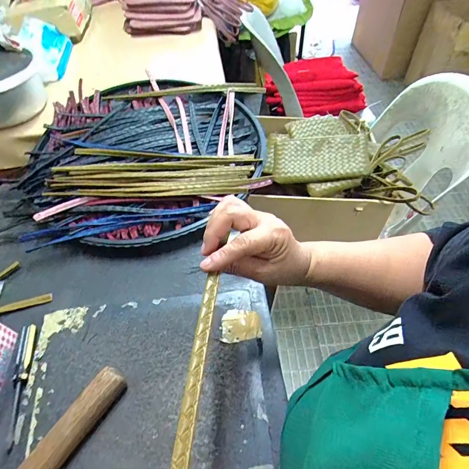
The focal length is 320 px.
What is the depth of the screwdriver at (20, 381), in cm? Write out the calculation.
Opposite edges: (31, 324), (7, 453)
Actual size across the view ≈ 15.0 cm
Size in the image = √((31 − 7)² + (453 − 324)²) = 131 px
Depth = focal length × actual size ÷ size in the image = 320 × 15.0 ÷ 131 = 36.6 cm
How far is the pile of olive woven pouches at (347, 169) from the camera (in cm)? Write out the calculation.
Opposite edges: (264, 173), (428, 199)
Actual size across the view ≈ 38.8 cm
Size in the image = √((428 − 264)² + (199 − 173)²) = 166 px
Depth = focal length × actual size ÷ size in the image = 320 × 38.8 ÷ 166 = 74.8 cm
